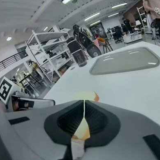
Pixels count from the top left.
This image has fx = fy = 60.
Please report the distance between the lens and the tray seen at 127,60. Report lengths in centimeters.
It's about 26.6 centimeters away.
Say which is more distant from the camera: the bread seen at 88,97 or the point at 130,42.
The point at 130,42 is more distant.
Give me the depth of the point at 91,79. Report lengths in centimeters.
The point at 91,79 sits about 31.7 centimeters away.
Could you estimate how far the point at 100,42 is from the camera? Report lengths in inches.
87.0 inches or so.
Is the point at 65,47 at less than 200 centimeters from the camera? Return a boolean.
False
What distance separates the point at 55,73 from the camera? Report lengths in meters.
Roughly 2.331 meters from the viewpoint.
